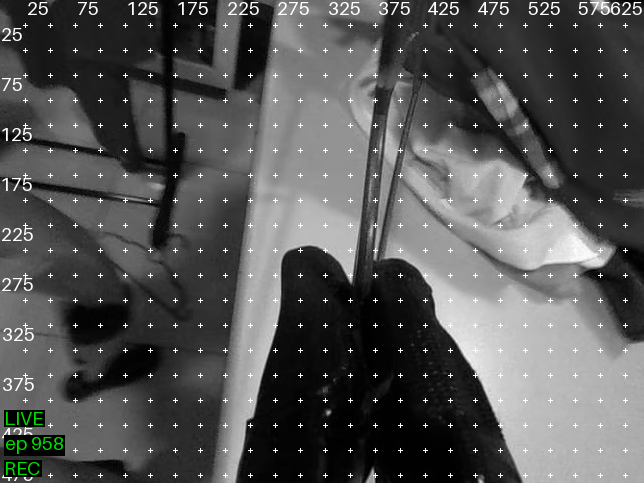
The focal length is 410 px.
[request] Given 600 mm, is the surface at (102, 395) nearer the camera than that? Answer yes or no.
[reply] No
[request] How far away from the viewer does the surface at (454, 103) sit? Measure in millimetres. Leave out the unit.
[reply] 325
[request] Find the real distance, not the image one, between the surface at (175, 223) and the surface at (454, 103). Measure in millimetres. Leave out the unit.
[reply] 906
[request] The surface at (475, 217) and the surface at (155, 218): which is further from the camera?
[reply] surface at (155, 218)
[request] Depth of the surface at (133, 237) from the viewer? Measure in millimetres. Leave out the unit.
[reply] 1026
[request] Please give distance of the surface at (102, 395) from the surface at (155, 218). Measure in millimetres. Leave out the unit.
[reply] 439
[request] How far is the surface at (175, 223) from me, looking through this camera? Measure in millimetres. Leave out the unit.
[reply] 1081
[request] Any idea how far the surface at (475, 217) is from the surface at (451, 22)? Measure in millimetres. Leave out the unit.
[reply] 136
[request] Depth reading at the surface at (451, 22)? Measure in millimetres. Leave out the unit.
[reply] 257
